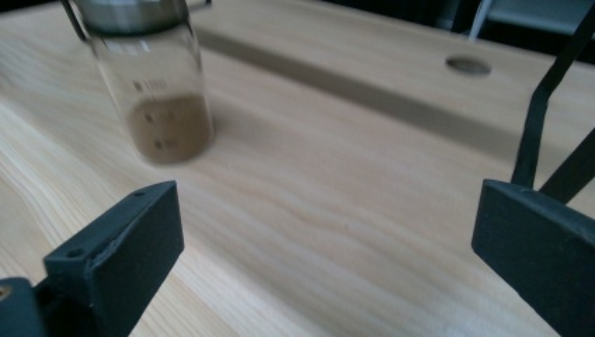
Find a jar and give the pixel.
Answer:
(155, 90)

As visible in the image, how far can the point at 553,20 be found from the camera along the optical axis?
4.706 feet

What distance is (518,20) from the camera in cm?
148.2

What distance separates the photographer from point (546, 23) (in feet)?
4.724
